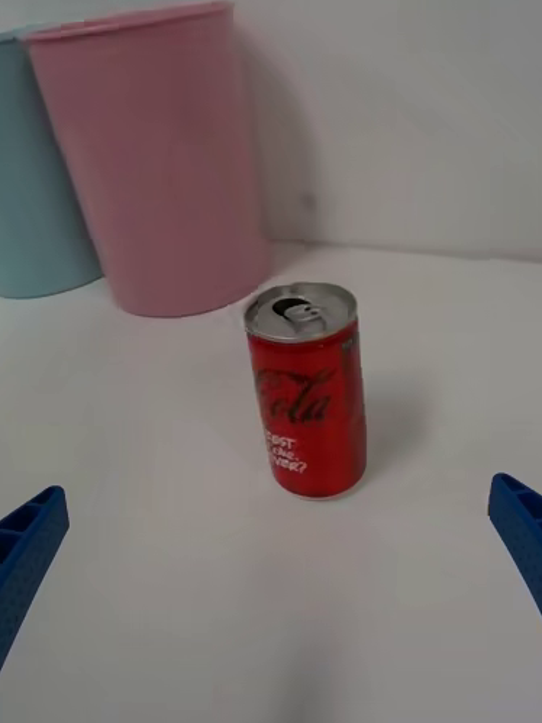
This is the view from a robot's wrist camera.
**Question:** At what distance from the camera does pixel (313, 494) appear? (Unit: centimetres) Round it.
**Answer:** approximately 30 cm

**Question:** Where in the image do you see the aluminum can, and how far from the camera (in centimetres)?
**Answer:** (305, 390), 26 cm

